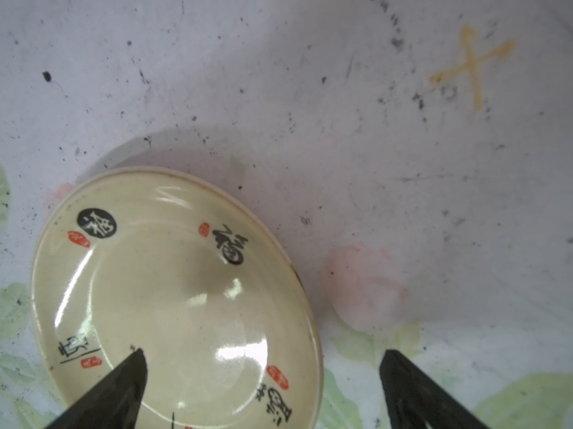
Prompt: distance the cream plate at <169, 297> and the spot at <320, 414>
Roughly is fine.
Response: Approximately 10 centimetres.

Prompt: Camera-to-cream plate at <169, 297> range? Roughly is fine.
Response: Approximately 12 centimetres.

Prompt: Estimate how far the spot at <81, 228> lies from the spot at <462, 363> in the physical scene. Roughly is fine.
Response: Approximately 19 centimetres.

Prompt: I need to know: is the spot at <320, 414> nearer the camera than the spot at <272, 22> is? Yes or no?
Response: No.

